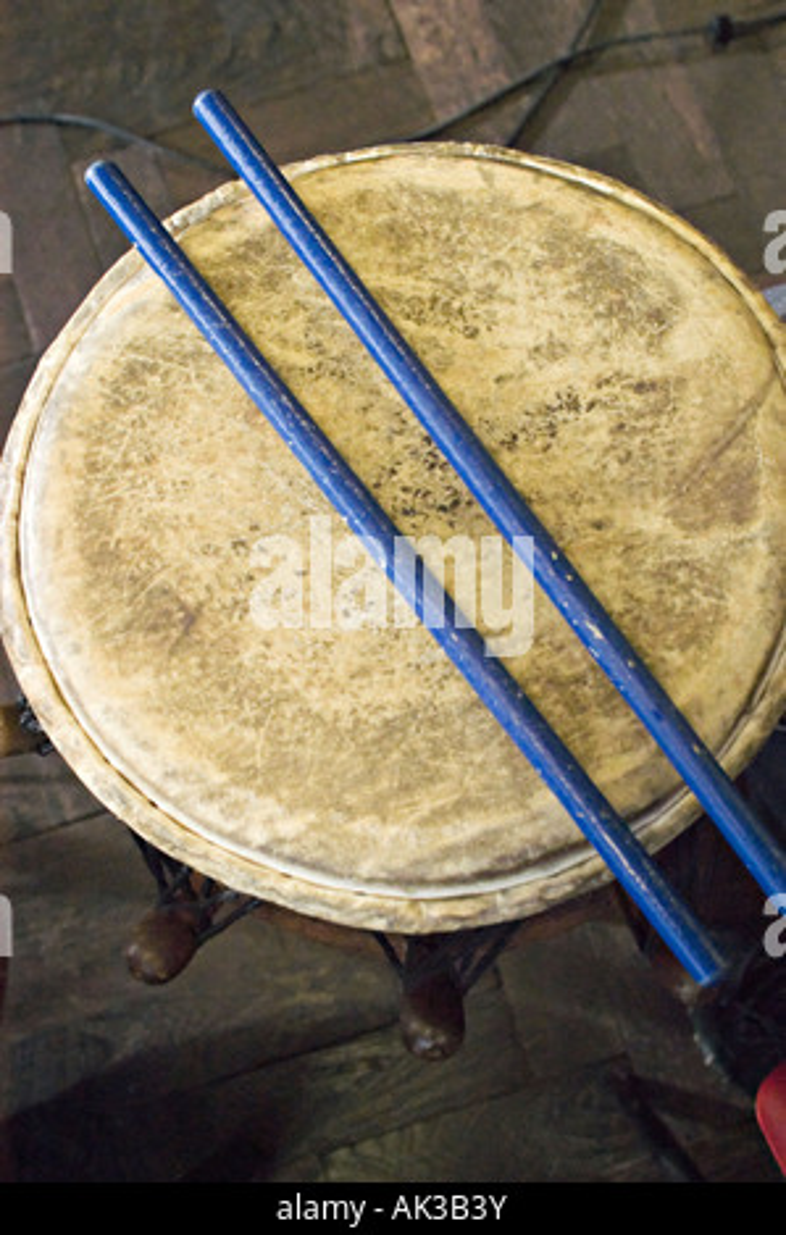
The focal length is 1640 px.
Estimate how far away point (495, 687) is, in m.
0.633
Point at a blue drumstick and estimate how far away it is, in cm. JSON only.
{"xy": [416, 582], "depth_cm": 64.5}
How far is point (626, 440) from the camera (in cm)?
68.4
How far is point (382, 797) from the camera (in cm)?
64.4
